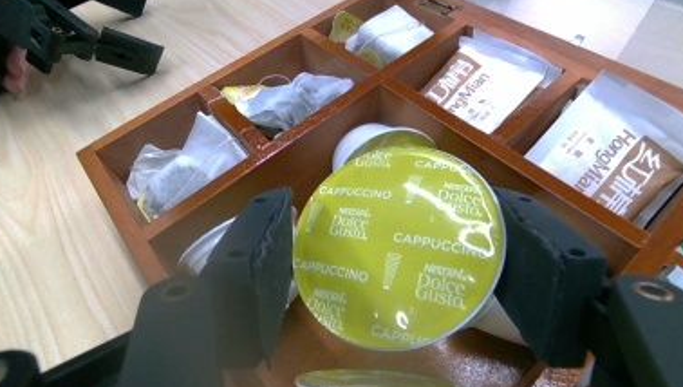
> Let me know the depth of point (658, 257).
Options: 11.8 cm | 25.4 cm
11.8 cm
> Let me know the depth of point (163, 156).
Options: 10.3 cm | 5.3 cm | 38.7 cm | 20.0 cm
20.0 cm
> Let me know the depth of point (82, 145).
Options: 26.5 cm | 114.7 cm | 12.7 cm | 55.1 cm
26.5 cm
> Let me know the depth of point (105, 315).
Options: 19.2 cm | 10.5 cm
19.2 cm
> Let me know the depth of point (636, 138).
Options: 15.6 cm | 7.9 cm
15.6 cm
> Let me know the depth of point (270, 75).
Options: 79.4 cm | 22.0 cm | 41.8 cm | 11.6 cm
22.0 cm
